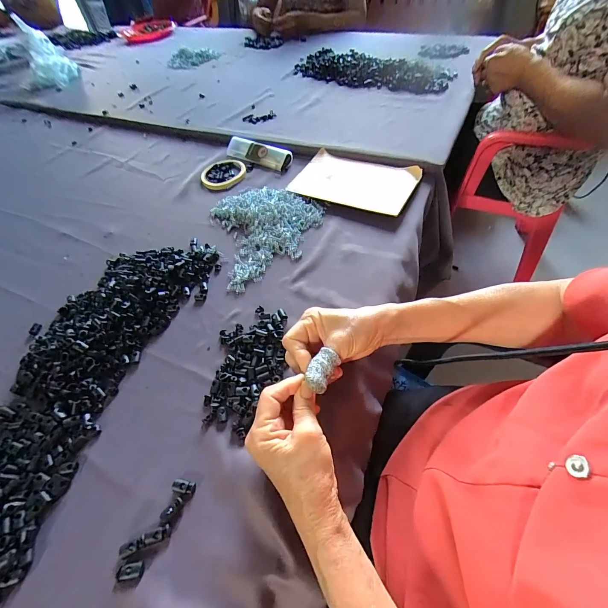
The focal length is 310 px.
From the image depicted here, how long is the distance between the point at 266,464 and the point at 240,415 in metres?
0.09

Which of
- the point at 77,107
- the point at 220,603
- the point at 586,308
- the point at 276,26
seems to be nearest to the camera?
the point at 220,603

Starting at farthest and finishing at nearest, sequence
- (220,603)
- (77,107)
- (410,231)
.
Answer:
(77,107)
(410,231)
(220,603)

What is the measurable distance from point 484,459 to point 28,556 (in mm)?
394

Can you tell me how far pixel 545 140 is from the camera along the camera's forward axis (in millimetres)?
708

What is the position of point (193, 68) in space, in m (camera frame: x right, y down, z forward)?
(-0.386, -0.820, 1.078)

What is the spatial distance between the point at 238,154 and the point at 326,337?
55.5cm

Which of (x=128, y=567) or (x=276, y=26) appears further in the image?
(x=276, y=26)

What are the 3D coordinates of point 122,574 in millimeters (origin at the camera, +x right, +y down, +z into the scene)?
(-147, 219, 250)

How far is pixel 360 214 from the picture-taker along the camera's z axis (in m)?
0.52

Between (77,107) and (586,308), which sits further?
(77,107)

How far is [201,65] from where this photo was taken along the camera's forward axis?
111.2 cm

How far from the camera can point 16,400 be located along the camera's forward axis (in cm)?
35.7

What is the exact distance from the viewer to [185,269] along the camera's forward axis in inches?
17.70

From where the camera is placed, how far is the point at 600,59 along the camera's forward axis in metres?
0.60

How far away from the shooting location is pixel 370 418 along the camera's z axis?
354 millimetres

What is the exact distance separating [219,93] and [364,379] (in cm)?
95.8

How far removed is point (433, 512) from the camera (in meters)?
0.25

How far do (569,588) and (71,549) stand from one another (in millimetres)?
356

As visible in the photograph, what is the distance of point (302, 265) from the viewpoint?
0.46 metres

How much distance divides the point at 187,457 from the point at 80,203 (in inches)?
22.99

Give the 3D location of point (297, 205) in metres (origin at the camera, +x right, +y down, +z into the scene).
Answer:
(-0.012, -0.172, 0.538)

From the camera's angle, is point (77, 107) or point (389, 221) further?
point (77, 107)
